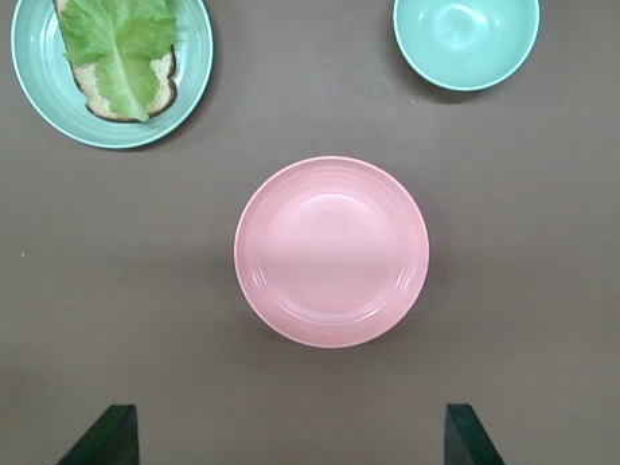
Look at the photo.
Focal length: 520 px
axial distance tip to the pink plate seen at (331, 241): 15.4in
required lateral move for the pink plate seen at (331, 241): right
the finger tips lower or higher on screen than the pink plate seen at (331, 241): lower
